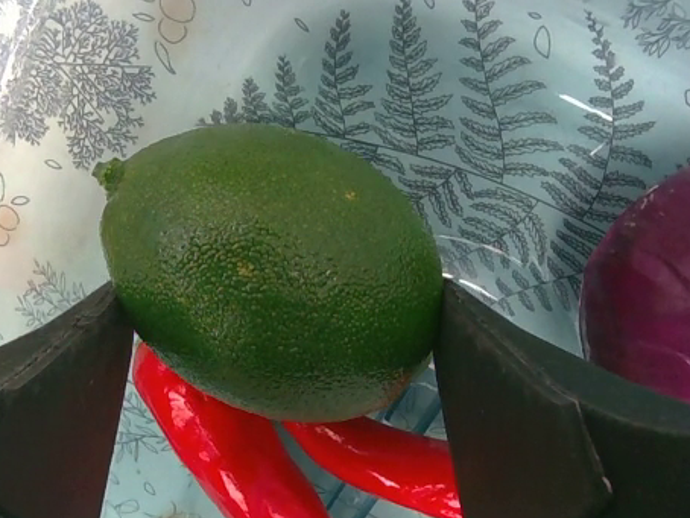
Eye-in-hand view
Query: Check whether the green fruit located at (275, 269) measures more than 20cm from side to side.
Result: no
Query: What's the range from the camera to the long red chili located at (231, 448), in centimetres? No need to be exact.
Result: 17cm
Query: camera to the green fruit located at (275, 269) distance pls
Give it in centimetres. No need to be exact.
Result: 11cm
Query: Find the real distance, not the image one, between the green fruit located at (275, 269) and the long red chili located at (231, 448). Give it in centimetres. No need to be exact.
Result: 8cm
